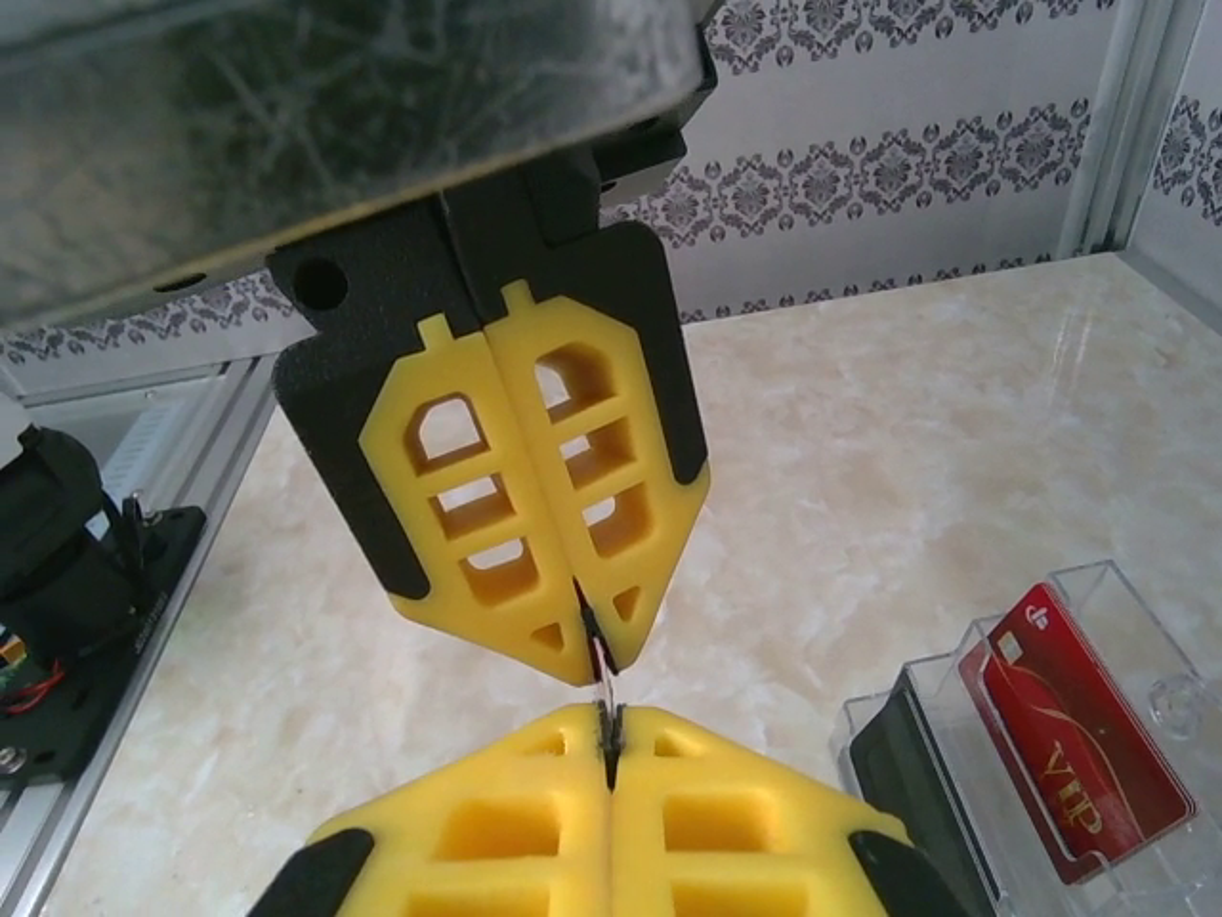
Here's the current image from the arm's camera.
Pulling the red card at pixel (1110,791) to centre it in the picture: is the leading edge its left or right side?
Left.
Taking x to grow rightward, would the offset dx = x_object - x_centre for the red card at pixel (1110,791) be negative or positive?
Positive.
